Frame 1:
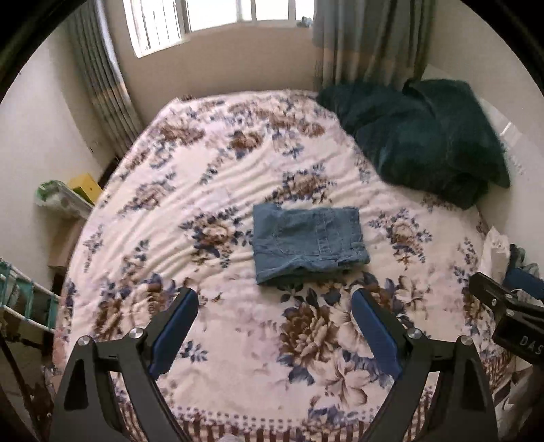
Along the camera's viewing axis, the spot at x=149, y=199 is 30.0 inches out.
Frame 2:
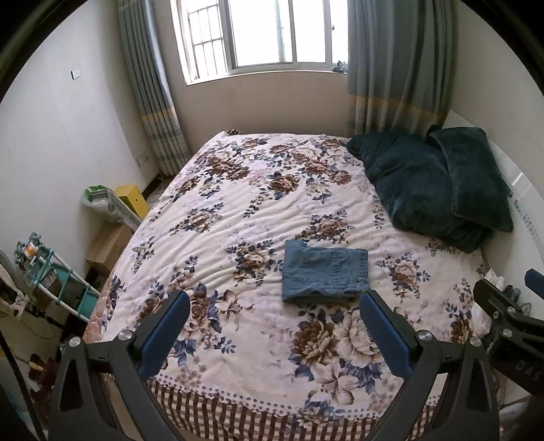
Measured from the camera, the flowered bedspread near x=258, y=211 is 41.4 inches away.
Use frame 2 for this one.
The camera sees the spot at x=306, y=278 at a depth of 29.7 inches.
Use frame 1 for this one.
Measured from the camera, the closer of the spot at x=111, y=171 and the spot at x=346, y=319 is the spot at x=346, y=319.
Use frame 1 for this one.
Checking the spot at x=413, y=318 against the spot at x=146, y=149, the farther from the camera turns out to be the spot at x=146, y=149.
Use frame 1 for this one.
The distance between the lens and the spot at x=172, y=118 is 45.8 inches.
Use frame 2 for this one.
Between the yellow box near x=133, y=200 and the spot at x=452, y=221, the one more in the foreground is the spot at x=452, y=221.
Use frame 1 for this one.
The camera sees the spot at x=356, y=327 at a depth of 19.8 inches.
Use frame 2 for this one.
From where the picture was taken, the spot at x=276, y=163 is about 52.7 inches away.
